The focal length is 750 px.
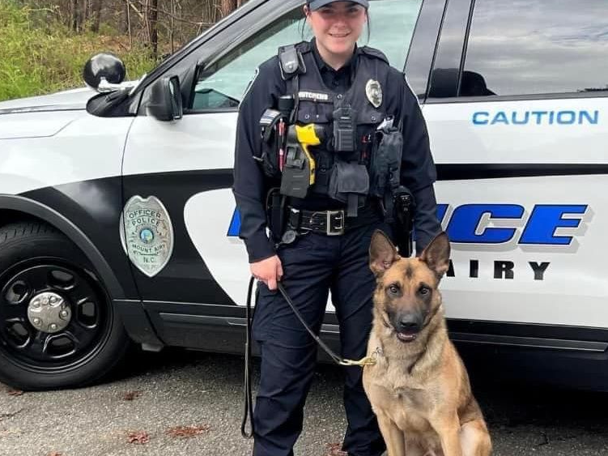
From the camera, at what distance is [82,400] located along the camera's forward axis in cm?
382

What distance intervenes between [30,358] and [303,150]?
2178 millimetres

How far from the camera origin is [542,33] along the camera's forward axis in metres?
2.83

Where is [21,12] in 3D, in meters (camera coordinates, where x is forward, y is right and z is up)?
(11.45, -4.17, 3.19)

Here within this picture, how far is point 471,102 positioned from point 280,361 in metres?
1.23

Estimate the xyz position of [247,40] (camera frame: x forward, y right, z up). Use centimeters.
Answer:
(320, -24, 80)

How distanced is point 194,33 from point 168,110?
392 inches

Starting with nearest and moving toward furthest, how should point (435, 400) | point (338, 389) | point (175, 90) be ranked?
1. point (435, 400)
2. point (175, 90)
3. point (338, 389)

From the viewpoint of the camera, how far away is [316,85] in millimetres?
2590

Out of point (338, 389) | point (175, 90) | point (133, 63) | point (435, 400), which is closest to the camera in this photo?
point (435, 400)

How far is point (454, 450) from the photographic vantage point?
256cm

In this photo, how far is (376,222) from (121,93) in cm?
142

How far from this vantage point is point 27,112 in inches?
148

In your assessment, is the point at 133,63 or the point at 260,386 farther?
the point at 133,63

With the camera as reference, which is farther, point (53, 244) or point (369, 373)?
point (53, 244)

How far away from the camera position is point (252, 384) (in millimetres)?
3885

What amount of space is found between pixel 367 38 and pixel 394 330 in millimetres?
1259

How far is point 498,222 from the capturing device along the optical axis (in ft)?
9.31

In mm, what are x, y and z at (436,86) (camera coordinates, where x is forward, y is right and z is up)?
(2922, 525, 561)

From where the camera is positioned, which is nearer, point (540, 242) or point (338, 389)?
point (540, 242)

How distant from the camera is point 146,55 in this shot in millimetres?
10257

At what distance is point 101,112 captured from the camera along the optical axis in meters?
3.47

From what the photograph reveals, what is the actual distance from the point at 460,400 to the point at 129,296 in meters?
1.65
